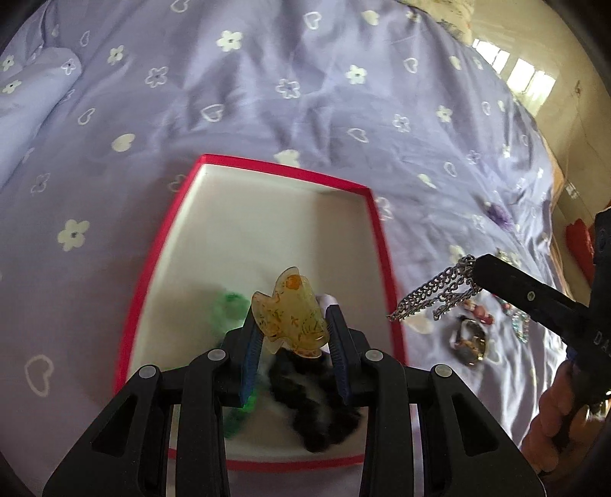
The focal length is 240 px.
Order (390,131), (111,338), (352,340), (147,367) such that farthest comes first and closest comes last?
(390,131) > (111,338) > (352,340) > (147,367)

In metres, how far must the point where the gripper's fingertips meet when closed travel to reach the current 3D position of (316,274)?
0.095

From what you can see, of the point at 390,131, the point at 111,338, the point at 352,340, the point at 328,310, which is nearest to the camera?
the point at 352,340

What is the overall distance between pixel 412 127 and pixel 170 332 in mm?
542

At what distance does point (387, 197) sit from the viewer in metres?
0.312

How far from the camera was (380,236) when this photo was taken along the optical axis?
23.9 centimetres

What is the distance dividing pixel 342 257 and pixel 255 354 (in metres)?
0.170

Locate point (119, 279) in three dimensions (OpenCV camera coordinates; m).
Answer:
(-0.153, 0.024, 0.164)

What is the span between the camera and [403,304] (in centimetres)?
13.2

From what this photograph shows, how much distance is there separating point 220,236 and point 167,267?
59 mm

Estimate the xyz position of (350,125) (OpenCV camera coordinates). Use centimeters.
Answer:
(9.8, -22.0, 36.3)

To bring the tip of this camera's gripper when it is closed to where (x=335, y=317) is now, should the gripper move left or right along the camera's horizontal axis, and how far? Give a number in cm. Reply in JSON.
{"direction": "right", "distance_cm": 1.9}

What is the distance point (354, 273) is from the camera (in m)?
0.232

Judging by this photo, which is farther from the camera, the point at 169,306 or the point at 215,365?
the point at 169,306

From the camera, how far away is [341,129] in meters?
0.354

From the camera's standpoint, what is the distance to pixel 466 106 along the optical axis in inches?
14.65

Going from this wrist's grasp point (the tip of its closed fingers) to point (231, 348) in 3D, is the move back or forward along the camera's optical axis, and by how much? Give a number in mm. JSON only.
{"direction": "back", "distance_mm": 47}

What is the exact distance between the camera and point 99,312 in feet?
0.467

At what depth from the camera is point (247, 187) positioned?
26.1cm

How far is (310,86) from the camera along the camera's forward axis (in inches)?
13.65

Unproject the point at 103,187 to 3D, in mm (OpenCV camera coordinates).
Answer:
(-225, -76, 202)

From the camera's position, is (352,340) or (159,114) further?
(159,114)

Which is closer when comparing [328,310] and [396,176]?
[328,310]

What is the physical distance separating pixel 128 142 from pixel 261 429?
0.364 m

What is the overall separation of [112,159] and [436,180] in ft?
1.724

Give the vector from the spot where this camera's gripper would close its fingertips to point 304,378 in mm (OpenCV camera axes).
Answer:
(7, 56, 21)

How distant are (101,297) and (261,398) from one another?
0.157 metres
